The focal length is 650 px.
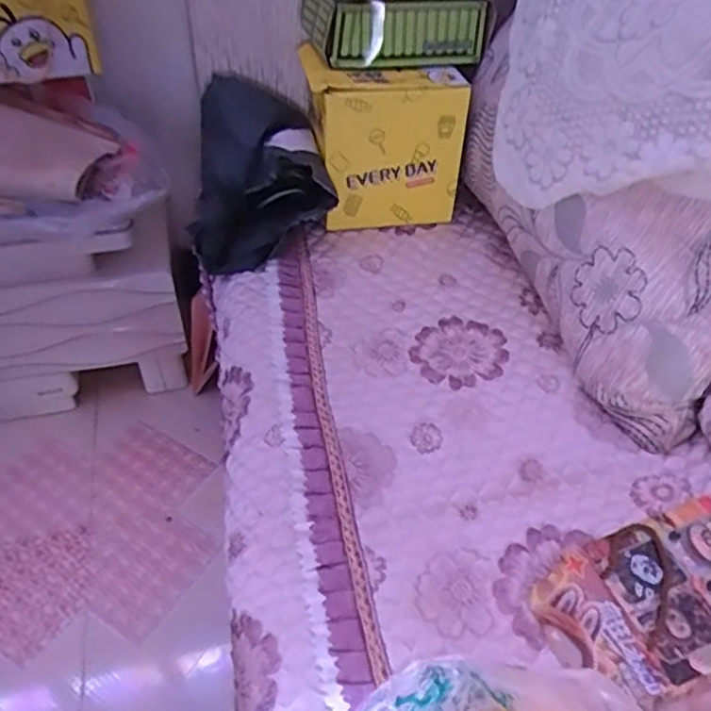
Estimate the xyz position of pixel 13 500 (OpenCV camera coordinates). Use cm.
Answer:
(-60.7, 25.7, 115.9)

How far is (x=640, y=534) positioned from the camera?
61.4cm

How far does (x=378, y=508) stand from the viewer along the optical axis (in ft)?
2.225

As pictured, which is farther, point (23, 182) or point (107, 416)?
point (107, 416)

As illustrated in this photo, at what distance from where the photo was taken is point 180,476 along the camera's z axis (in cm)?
121.5

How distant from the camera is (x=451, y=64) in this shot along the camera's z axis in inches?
37.39

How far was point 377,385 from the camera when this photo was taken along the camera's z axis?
79.1 cm

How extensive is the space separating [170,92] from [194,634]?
3.039 ft

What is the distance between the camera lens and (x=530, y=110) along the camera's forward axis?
79.5cm

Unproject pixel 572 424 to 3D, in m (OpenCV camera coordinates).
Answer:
(0.251, 0.080, 0.756)

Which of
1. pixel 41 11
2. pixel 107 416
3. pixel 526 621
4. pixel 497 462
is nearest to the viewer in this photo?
pixel 526 621

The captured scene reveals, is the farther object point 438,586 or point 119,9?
point 119,9

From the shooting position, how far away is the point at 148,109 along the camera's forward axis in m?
1.122

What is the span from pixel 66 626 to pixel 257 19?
968mm

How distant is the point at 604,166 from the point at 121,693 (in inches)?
40.93

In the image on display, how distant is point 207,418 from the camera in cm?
128.4

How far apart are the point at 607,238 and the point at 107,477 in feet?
3.127

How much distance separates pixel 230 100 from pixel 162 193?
0.173 metres

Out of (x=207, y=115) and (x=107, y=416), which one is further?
(x=107, y=416)

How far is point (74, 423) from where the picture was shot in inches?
49.65

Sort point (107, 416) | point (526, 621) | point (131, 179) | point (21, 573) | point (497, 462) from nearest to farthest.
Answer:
point (526, 621)
point (497, 462)
point (131, 179)
point (21, 573)
point (107, 416)

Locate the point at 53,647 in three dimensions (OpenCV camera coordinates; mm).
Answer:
(-468, 452, 1012)

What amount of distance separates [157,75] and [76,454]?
692 millimetres
